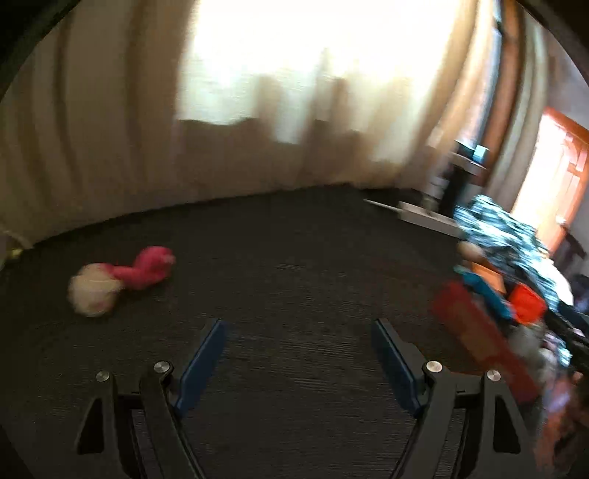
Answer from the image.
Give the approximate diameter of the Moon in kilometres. About 3,475 kilometres
what depth is the red container seen at (475, 343) at
Measure in cm. Reply in plain English. Looks like 21.1 cm.
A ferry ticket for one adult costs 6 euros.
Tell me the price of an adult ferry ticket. 6 euros
Tell me how far into the scene the spot at pixel (392, 196) sits, measured from the camera. Measure in cm. Reply in plain English. About 56.3 cm from the camera.
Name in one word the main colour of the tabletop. Black
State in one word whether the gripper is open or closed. Open
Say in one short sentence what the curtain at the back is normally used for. It is used to block light and give privacy at a window.
